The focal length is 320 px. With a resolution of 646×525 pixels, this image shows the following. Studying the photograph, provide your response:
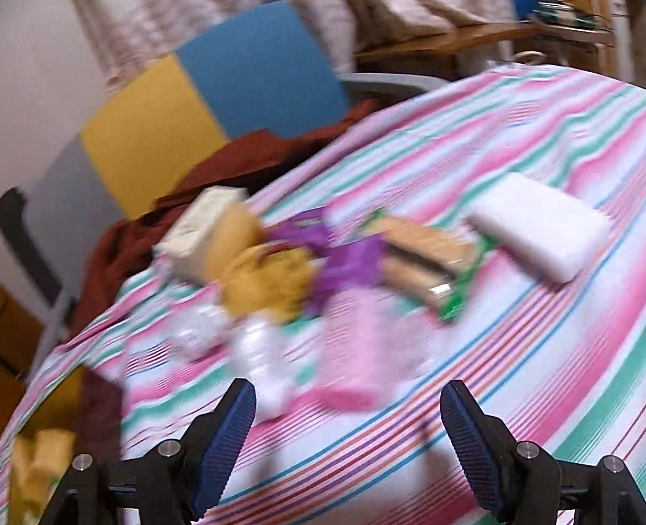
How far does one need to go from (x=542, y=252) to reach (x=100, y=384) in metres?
0.364

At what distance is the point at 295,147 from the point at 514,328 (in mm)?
395

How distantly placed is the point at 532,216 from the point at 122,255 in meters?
0.598

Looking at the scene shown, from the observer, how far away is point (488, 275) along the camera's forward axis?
184 millimetres

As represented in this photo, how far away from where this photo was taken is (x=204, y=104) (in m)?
0.791

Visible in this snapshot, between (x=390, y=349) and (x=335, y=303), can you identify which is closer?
(x=390, y=349)

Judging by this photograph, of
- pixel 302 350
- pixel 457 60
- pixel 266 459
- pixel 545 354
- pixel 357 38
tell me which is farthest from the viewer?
pixel 357 38

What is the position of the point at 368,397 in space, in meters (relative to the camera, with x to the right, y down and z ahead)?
(0.021, 0.062, 0.139)

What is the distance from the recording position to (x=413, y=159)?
0.323 m

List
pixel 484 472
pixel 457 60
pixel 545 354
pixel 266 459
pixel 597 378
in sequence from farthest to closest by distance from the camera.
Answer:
pixel 457 60, pixel 266 459, pixel 545 354, pixel 597 378, pixel 484 472

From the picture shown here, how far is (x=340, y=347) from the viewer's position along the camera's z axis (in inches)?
6.19

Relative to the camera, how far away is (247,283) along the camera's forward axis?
0.223 m

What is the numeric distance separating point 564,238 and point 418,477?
0.152 meters

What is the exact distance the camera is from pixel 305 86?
844 millimetres

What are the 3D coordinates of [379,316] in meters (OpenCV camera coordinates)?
(0.029, 0.028, 0.163)

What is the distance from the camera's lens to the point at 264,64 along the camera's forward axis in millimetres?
794

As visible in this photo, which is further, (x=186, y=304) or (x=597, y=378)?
(x=186, y=304)

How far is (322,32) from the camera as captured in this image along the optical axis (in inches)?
34.76

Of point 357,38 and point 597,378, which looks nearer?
point 597,378

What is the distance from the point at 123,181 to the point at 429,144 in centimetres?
85.3

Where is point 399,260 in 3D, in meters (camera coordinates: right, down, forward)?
(0.049, -0.002, 0.205)

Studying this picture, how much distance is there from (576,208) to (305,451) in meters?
0.218

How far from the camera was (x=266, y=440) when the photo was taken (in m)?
0.165
